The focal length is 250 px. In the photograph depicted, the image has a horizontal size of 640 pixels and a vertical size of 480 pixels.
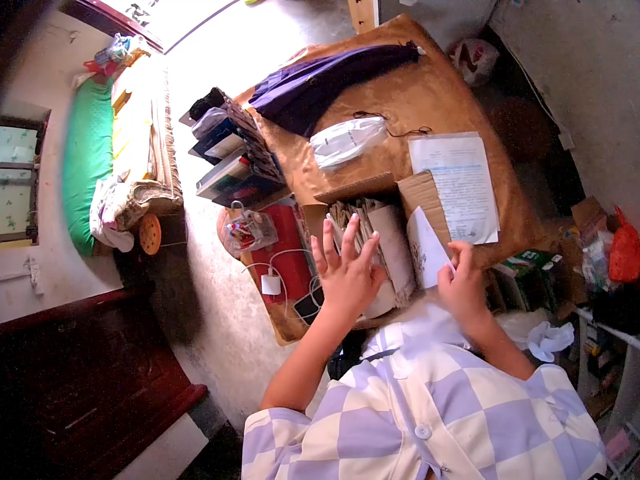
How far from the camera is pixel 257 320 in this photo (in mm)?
1649

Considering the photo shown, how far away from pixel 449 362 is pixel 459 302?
10.6 centimetres

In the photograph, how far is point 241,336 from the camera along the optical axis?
1690 mm

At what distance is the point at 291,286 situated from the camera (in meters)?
0.679

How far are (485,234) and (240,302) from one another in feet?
5.132

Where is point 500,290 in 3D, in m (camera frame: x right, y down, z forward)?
(0.896, 0.263, 0.978)

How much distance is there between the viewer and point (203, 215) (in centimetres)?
166.2

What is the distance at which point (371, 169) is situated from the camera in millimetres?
620

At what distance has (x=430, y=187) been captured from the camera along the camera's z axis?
1.194 ft

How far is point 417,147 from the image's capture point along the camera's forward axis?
584 mm

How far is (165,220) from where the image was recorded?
63.17 inches

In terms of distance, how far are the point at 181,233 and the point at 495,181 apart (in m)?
1.973

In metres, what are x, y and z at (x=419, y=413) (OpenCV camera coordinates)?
(0.085, 0.161, 0.172)

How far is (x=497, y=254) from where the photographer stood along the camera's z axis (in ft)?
1.821

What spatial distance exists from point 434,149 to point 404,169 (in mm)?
108

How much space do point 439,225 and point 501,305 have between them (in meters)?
1.019

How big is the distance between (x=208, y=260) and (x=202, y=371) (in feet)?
3.664

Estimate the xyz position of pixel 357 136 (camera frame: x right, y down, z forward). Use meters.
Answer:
(0.084, -0.248, 0.550)
